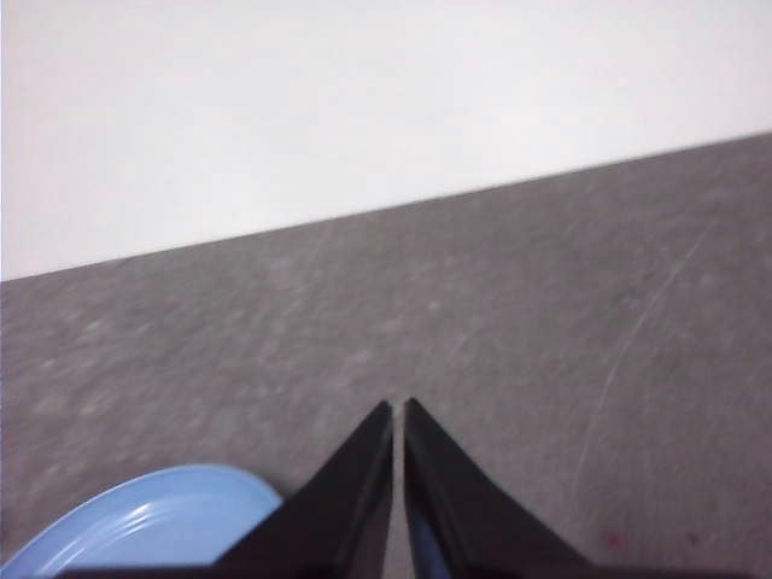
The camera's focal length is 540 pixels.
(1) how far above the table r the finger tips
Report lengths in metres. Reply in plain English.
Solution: To bring its tips level with the table, the hand must descend 0.185 m.
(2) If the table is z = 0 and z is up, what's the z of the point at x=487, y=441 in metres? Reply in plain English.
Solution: The point at x=487, y=441 is 0.000 m above the table.
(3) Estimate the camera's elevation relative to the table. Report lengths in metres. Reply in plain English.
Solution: The camera is 0.270 m above the table.
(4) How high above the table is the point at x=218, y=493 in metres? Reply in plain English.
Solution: The point at x=218, y=493 is 0.016 m above the table.
